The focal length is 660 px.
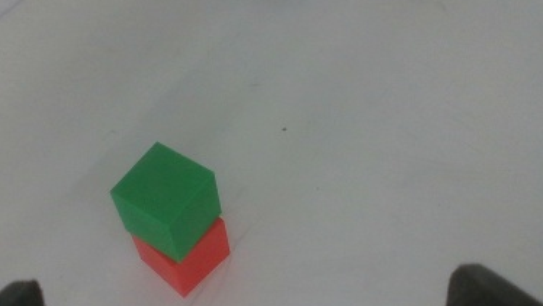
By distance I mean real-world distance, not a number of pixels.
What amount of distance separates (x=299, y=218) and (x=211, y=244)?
95mm

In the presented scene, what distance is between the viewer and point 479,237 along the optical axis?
1.680ft

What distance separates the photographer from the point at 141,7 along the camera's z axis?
74.7 centimetres

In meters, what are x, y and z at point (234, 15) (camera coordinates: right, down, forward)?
(-0.041, -0.152, 0.726)

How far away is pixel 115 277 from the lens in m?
0.529

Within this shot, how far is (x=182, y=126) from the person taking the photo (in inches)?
24.93

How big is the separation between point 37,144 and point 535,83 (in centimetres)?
46.7

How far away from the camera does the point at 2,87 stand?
684 millimetres

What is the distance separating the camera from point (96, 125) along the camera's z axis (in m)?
0.643

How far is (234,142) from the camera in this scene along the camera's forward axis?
60.8 cm

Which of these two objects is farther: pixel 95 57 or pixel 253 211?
pixel 95 57

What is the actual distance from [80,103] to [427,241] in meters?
0.368

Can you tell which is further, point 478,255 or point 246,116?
point 246,116

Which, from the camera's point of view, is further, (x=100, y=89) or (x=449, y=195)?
(x=100, y=89)

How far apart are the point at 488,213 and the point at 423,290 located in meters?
0.086

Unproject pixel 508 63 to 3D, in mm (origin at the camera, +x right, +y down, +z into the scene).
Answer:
(216, -82, 620)

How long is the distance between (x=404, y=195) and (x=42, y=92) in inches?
15.16

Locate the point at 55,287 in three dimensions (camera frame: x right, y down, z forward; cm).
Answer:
(-17.7, 11.1, 53.0)

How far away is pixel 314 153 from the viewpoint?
58.3 cm

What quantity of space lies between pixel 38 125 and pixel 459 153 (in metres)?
0.401

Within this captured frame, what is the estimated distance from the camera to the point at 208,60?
2.255ft
